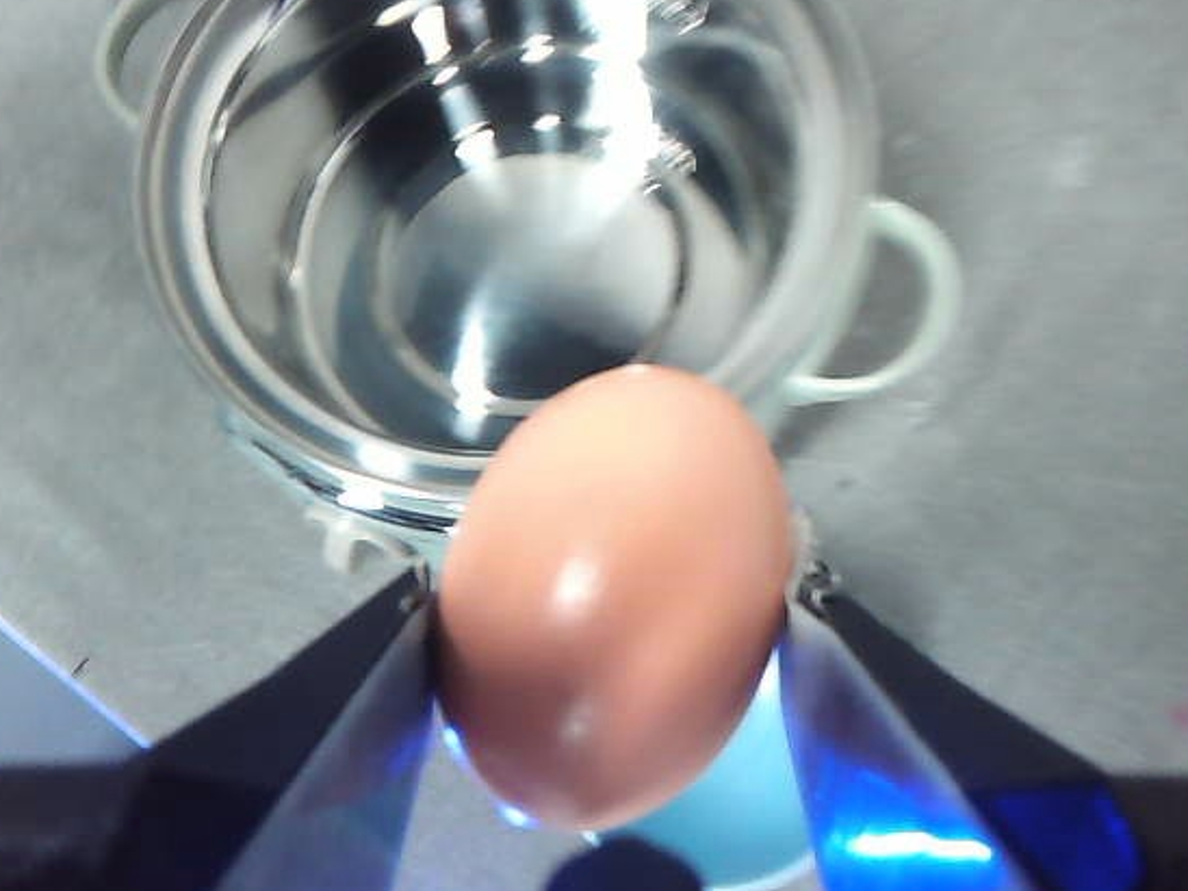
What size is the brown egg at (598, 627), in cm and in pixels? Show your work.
Actual size ~ 5.8 cm
Opposite edges: (522, 810), (701, 380)
Size in pixels = sqrt((701 - 522)**2 + (810 - 380)**2) = 466 px
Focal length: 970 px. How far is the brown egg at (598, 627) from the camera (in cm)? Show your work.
Distance = focal length * actual size / size in pixels = 970 * 5.8 / 466 = 12.1 cm
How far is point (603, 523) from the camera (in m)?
0.115
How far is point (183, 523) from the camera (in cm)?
42.6
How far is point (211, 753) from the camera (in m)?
0.082
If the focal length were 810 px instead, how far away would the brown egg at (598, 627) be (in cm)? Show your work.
Distance = focal length * actual size / size in pixels = 810 * 5.8 / 466 = 10.1 cm
